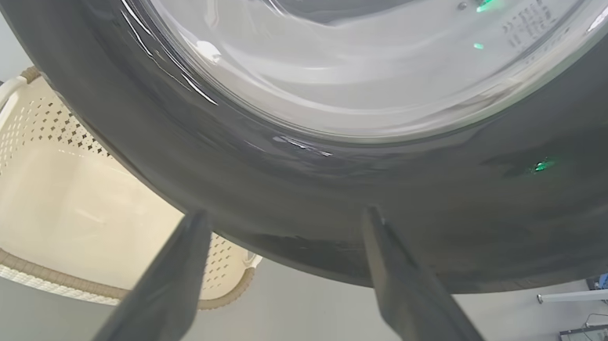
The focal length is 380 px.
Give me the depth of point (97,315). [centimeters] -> 43.1cm
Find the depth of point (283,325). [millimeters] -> 623mm
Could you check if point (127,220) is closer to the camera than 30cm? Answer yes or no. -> no
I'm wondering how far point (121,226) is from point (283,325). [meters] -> 0.302m
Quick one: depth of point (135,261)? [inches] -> 19.7in
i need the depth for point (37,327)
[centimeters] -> 39.0cm
